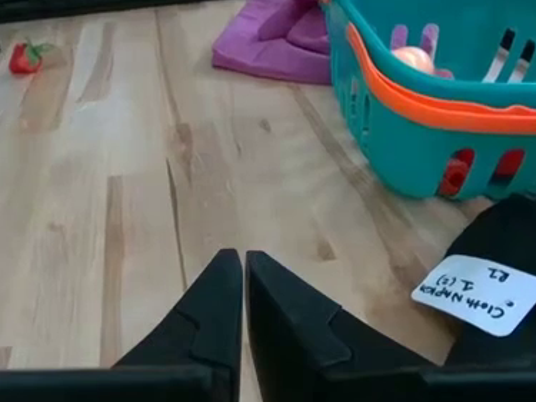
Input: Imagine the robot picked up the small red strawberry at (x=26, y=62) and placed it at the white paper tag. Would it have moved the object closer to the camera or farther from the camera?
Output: Closer.
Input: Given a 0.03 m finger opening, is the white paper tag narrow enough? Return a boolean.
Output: False
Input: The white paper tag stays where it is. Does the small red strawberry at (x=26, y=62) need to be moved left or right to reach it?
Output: Right.
